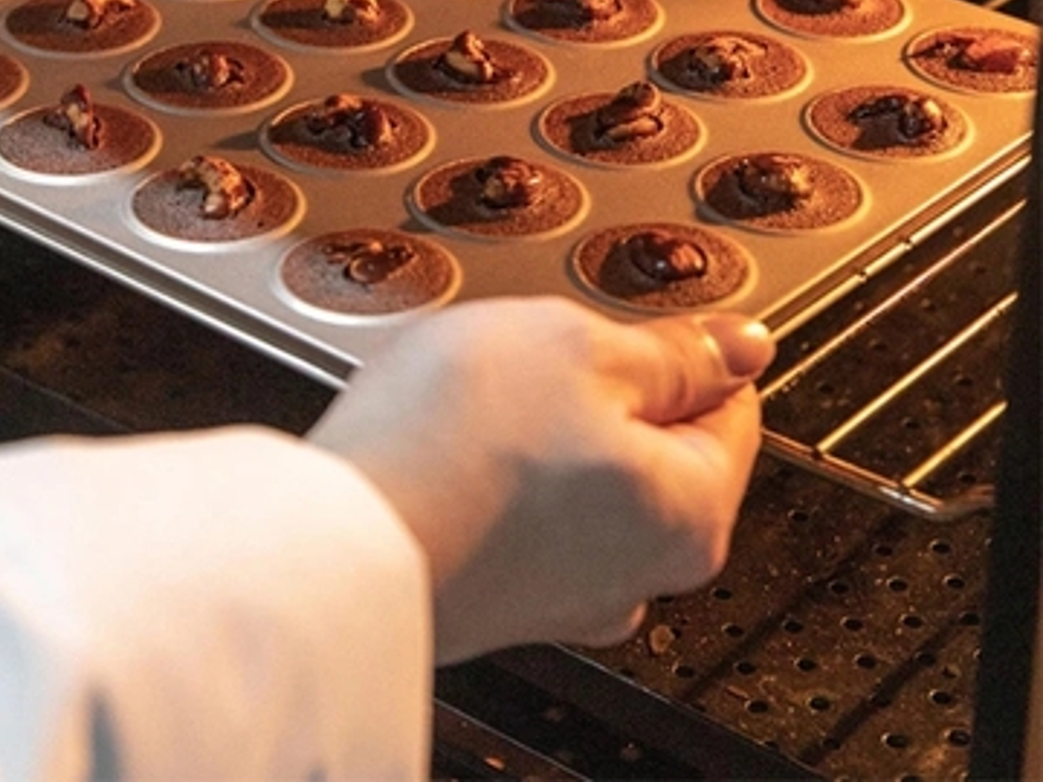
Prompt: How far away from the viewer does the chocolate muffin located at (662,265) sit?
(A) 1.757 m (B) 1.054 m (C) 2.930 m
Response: (B)

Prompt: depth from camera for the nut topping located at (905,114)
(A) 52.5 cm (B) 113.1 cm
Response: (B)

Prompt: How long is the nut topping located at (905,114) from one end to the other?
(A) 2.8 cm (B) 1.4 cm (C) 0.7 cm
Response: (A)

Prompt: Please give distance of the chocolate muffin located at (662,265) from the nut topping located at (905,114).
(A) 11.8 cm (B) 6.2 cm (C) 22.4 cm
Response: (A)

